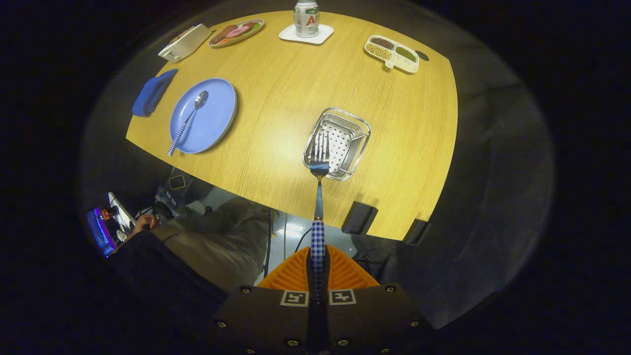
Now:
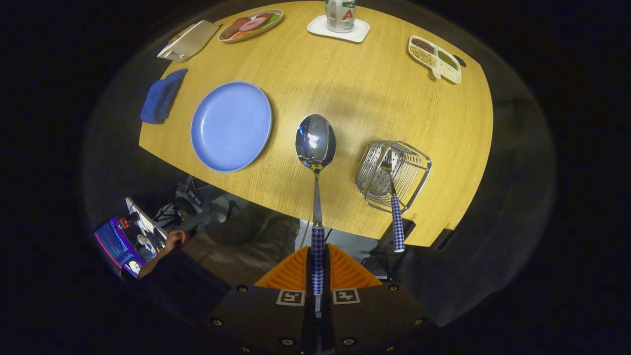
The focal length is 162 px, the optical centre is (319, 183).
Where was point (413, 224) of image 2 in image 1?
[375, 210]
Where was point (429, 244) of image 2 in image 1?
[401, 237]
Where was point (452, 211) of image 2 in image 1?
[421, 199]
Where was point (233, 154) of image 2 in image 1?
[201, 139]
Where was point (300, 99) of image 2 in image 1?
[261, 92]
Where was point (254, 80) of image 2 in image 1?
[228, 78]
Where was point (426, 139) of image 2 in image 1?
[378, 122]
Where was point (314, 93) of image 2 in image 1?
[273, 86]
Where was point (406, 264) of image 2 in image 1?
[387, 271]
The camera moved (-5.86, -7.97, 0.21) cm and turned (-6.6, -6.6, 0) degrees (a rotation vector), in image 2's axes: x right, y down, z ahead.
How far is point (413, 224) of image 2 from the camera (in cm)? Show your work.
Same point in image 1: (375, 210)
Lens distortion: too large to triangulate
Depth ≈ 30.2 cm
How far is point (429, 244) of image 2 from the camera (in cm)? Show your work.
Same point in image 1: (401, 237)
Lens distortion: too large to triangulate
Depth ≈ 34.0 cm
